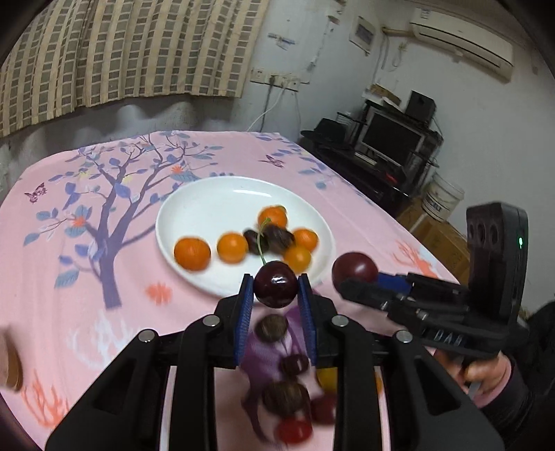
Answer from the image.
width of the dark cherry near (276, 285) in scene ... 2.7 cm
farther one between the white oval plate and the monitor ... The monitor
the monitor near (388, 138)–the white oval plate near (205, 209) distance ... 143.1 cm
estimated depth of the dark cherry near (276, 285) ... 11.8 cm
